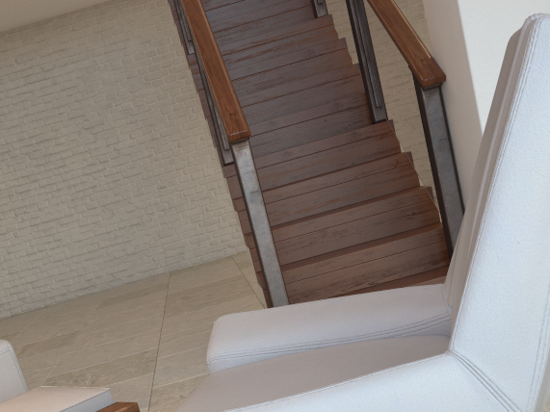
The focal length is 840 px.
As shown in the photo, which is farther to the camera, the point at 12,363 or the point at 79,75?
the point at 79,75

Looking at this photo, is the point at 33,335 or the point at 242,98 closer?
the point at 242,98

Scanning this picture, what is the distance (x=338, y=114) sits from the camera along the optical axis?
5.24 metres

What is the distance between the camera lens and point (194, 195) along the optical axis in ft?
30.8

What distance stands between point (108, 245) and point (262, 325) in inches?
290

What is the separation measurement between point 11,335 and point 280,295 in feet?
14.0

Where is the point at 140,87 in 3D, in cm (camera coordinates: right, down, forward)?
(-144, -124, 930)

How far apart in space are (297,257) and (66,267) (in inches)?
211

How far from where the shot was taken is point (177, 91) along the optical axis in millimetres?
9344

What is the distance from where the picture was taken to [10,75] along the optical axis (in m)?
9.16

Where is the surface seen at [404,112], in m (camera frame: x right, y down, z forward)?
(0.65, -0.46, 4.57)

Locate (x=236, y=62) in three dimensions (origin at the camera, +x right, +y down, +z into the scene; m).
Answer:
(-0.27, -0.93, 5.91)

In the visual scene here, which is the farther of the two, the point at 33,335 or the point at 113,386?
the point at 33,335

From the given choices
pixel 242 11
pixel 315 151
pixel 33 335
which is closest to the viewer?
pixel 315 151

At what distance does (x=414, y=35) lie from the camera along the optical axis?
425 centimetres

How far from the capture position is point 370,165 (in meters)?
4.76

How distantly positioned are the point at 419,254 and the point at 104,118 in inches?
225

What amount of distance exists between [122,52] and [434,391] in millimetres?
8355

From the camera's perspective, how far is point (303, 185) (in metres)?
4.72

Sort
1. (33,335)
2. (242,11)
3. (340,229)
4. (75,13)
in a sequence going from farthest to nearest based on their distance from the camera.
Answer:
(75,13) > (33,335) > (242,11) > (340,229)

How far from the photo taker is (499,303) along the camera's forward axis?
138cm

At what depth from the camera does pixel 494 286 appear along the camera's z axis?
1.39 metres

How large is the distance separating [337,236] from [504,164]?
310 centimetres
